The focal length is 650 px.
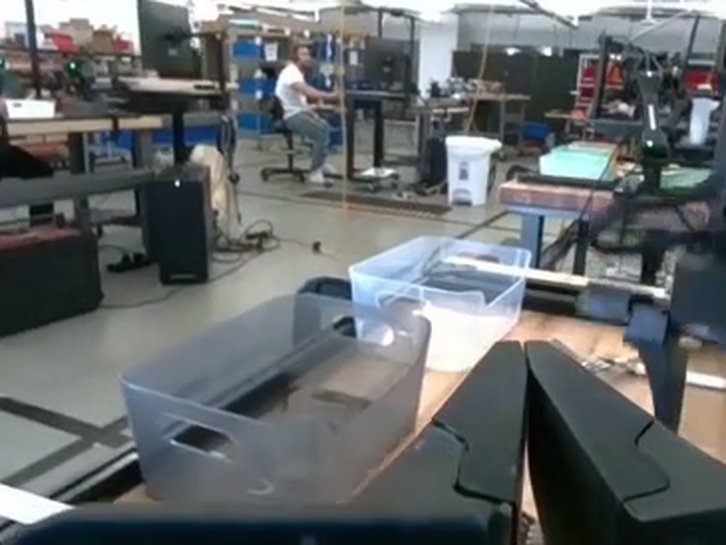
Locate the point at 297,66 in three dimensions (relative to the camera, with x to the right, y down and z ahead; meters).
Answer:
(-0.515, -1.698, 5.427)

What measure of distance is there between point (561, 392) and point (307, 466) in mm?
312

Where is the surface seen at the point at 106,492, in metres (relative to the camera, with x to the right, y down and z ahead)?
(-0.151, 0.132, 0.419)

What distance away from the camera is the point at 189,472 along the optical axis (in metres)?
0.395

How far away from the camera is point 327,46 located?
5446 mm

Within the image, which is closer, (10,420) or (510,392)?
(510,392)

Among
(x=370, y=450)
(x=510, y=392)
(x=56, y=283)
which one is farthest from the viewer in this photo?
(x=56, y=283)

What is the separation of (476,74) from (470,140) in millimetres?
529

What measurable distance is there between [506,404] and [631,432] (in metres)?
0.015

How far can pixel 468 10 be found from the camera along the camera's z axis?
4909 millimetres

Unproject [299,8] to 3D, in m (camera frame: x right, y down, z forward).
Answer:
(-0.494, -2.142, 5.330)

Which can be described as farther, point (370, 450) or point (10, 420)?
point (10, 420)

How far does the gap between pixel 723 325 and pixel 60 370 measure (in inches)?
105.80

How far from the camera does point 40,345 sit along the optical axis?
2.880 meters

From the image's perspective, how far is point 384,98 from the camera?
5279 mm

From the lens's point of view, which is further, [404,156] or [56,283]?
[404,156]

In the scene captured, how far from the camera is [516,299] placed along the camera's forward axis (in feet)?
2.271

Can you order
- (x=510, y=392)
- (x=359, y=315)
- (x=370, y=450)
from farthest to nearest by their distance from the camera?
1. (x=359, y=315)
2. (x=370, y=450)
3. (x=510, y=392)

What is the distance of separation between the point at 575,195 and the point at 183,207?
2.477 meters

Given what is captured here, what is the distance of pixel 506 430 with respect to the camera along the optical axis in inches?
2.77

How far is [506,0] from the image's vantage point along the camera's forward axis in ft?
15.672

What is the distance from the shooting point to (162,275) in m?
3.763

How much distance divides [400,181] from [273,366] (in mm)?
5106
